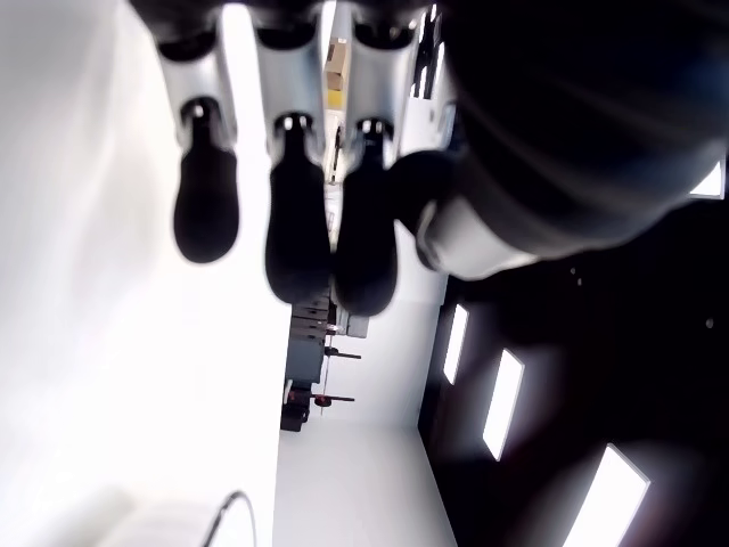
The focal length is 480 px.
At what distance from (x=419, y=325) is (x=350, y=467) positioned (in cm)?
141.6

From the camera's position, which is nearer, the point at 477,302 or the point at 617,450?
the point at 617,450

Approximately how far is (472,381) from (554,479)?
4.492 feet

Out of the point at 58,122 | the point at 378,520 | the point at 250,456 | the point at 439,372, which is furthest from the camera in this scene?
the point at 439,372

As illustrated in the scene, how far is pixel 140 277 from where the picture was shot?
0.125m

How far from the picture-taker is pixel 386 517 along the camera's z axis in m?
3.376

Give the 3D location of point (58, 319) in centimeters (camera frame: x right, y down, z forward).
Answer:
(-6.1, 0.9, 8.0)

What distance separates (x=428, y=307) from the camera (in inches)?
167.71

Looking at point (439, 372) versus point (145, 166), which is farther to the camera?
point (439, 372)

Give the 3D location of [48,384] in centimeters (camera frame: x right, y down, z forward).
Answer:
(-6.2, 2.2, 7.6)

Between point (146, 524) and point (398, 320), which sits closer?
point (146, 524)

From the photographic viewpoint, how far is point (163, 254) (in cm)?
14.3

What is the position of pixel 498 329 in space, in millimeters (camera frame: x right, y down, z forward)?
(1128, 447, 3835)

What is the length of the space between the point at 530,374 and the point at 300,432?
6.541 feet

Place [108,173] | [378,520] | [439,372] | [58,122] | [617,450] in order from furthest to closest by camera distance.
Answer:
[439,372] > [378,520] > [617,450] > [108,173] > [58,122]

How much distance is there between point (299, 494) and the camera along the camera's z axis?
11.014ft

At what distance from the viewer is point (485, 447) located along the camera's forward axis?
138.86 inches

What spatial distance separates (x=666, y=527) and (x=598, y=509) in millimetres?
486

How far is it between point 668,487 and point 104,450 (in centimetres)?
270.8

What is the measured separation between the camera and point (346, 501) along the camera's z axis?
11.228ft

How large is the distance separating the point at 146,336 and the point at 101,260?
0.134ft

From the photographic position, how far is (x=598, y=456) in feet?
8.036

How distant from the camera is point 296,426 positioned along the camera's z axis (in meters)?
3.974
